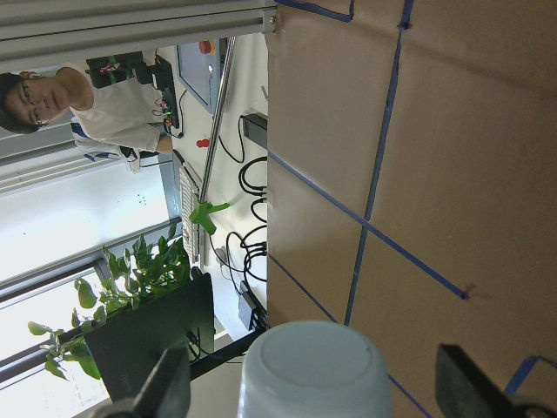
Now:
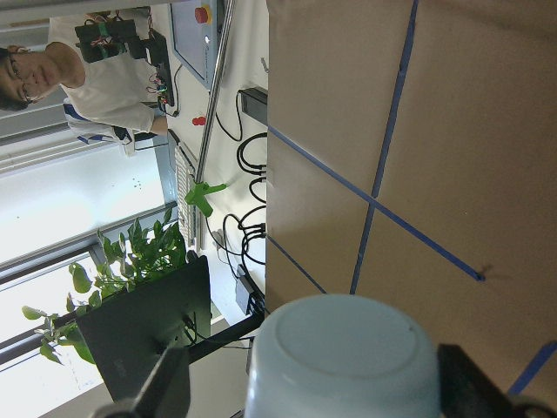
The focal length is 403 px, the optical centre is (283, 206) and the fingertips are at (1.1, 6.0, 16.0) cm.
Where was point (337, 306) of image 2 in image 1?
[311, 331]
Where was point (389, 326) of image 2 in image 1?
[350, 347]
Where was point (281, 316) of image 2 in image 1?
[266, 339]
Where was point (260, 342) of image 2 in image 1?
[248, 361]
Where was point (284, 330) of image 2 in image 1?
[267, 351]
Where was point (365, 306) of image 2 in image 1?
[333, 332]
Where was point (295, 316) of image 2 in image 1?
[277, 339]
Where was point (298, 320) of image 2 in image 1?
[279, 343]
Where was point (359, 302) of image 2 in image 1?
[329, 328]
